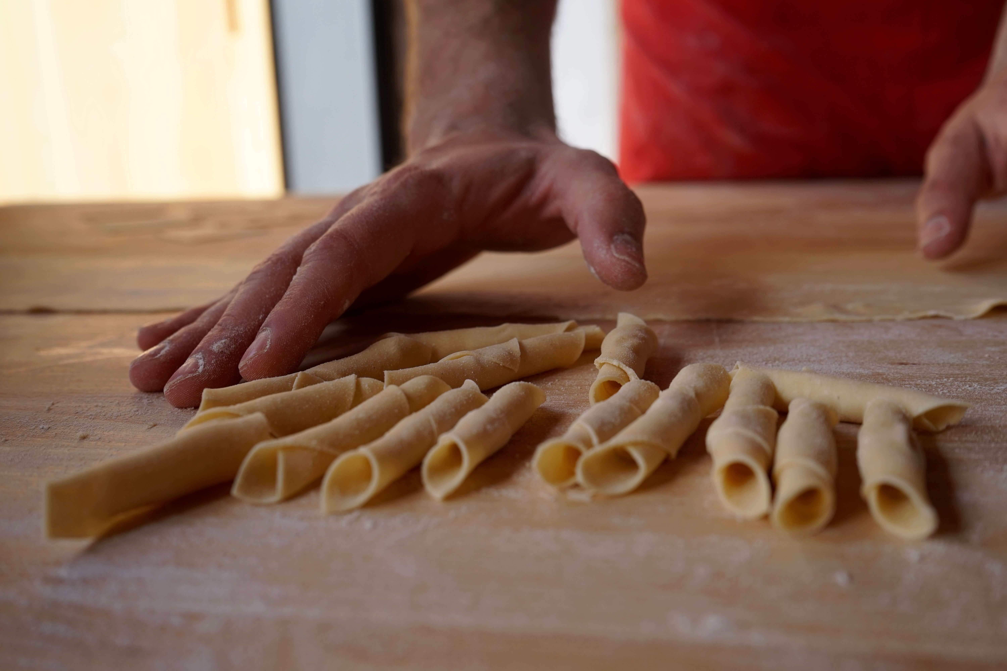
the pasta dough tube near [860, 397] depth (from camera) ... 319 mm
